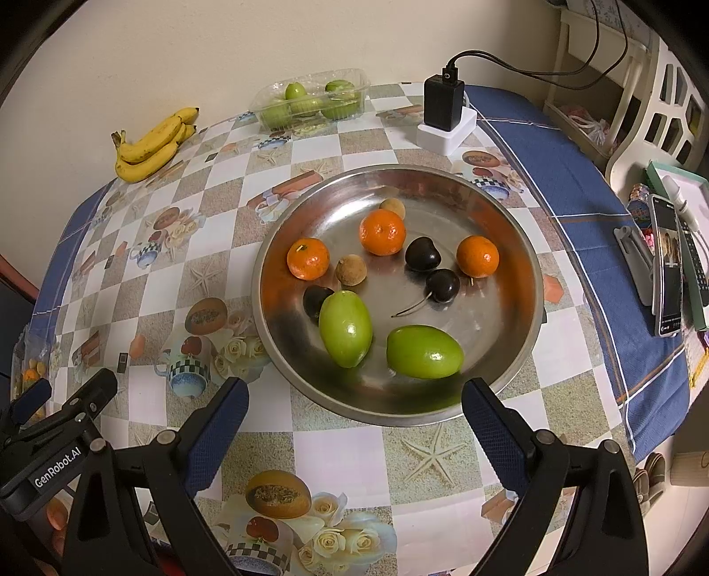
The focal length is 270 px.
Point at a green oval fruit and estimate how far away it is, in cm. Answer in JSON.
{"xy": [417, 351], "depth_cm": 17.0}
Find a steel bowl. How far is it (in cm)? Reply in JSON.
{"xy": [493, 318], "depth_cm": 19.9}
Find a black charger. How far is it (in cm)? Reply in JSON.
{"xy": [444, 88], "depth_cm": 21.6}
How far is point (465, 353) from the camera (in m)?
0.19
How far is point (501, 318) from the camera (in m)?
0.20
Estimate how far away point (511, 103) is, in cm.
35.5
